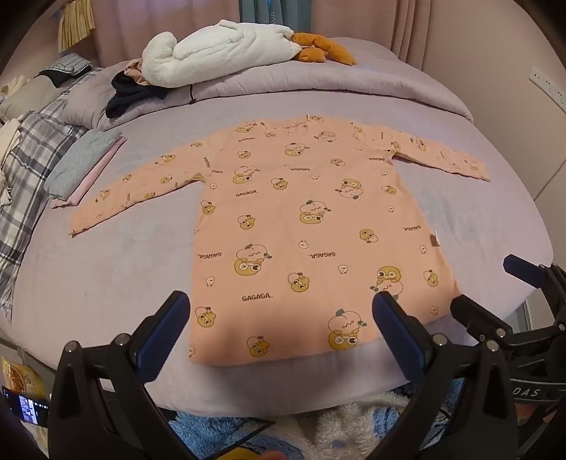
the spot at pixel 324,304 distance to camera: 20 centimeters
range to the spot at pixel 425,231: 24 centimeters
the spot at pixel 324,304 to the spot at pixel 203,308 straight line: 12 centimeters
depth at the spot at pixel 208,208: 27 centimeters
spatial distance the spot at pixel 425,231 to the spot at pixel 208,208: 28 centimeters
Euclidean the spot at pixel 141,223–the spot at pixel 166,225: 5 centimeters
the spot at pixel 203,308 z-depth: 20 centimeters
